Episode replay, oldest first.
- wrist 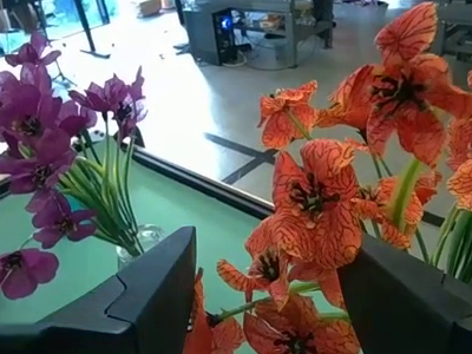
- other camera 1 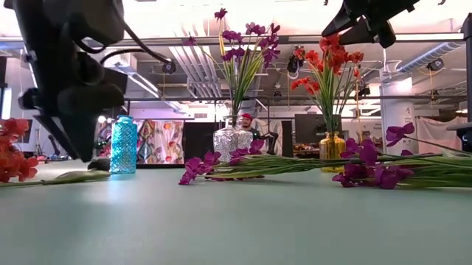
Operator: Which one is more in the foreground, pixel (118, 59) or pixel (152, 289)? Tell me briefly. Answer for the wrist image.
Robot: Pretty sure it's pixel (152, 289).
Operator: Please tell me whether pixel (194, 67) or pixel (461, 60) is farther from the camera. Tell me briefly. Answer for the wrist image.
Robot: Pixel (194, 67), I'd say.
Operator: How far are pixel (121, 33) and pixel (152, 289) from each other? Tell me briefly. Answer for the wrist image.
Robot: Roughly 513 cm in a straight line.
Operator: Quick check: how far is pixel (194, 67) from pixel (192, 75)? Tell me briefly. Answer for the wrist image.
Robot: About 21 cm apart.
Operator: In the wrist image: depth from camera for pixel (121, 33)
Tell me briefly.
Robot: It's roughly 468 cm from the lens.
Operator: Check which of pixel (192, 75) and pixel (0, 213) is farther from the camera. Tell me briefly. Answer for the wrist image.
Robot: Pixel (192, 75) is the more distant one.
